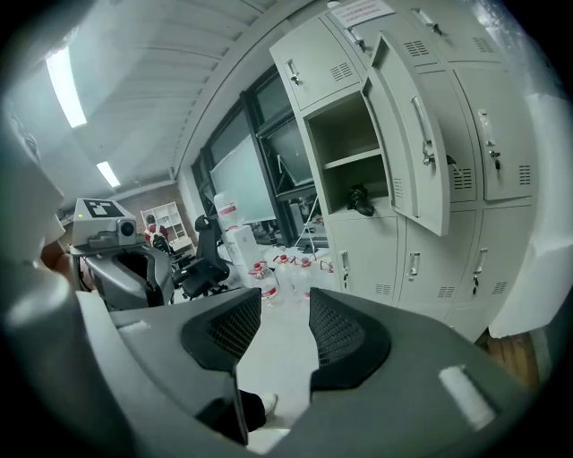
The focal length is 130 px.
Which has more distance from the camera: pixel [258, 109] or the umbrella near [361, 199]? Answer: Probably pixel [258, 109].
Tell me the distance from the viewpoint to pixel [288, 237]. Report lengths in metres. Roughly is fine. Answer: Roughly 1.75 m.
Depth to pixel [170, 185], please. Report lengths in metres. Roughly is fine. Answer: 3.25 m.
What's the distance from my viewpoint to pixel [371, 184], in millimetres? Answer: About 729 mm from the camera.
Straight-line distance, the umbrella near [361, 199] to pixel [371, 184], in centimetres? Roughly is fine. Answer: ~38 cm
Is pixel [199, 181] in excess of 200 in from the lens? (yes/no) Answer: No
